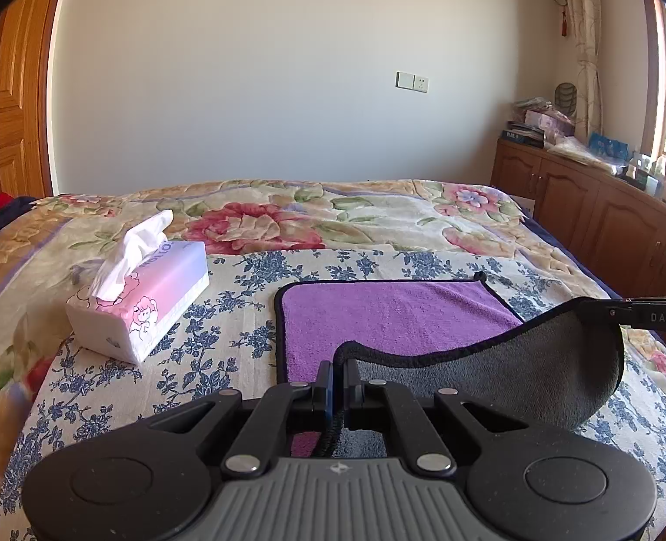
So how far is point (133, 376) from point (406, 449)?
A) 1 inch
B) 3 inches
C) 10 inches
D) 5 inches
C)
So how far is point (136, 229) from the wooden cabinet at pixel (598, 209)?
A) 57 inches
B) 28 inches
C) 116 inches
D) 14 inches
A)
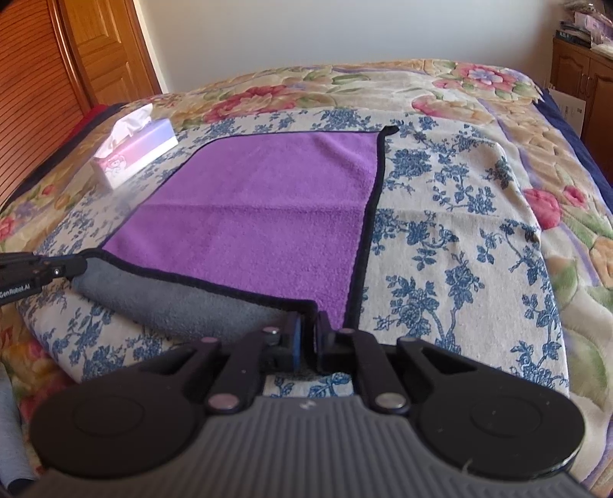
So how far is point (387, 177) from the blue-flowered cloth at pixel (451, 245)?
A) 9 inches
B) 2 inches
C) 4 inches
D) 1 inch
C)
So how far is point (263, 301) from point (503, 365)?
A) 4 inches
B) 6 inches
B)
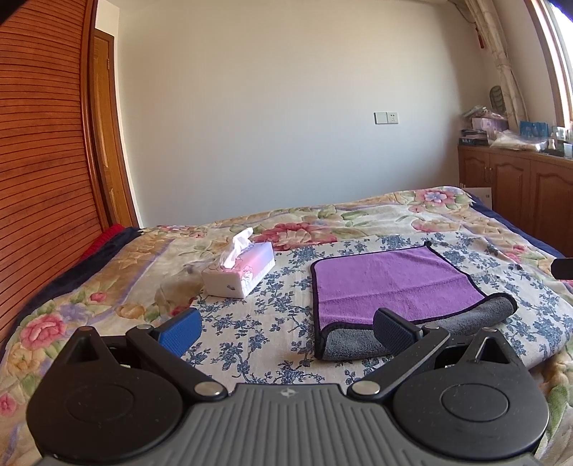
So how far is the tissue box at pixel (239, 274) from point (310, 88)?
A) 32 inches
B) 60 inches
B)
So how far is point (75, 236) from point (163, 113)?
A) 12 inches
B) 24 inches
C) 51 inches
C)
